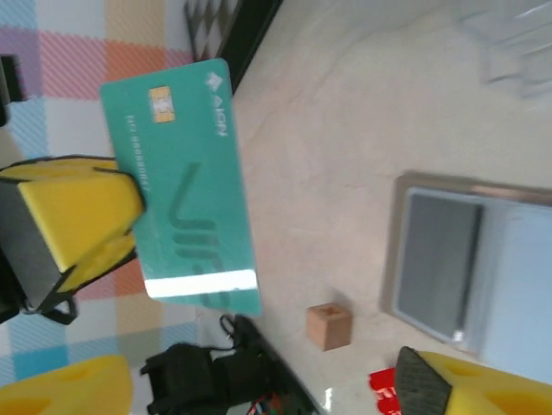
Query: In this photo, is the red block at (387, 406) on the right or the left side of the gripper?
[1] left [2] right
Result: 2
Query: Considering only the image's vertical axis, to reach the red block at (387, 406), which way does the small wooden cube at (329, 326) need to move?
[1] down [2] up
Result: 1
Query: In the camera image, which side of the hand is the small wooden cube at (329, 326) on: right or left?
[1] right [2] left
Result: 1
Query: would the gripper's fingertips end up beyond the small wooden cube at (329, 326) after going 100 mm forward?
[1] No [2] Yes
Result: 1
